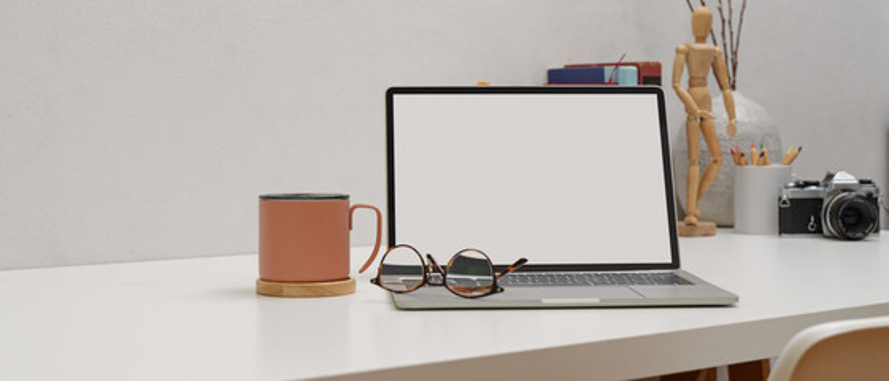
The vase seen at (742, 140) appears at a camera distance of 2.1 m.
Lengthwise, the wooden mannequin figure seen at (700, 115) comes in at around 0.3 m.
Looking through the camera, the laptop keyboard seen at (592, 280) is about 1.4 m away.
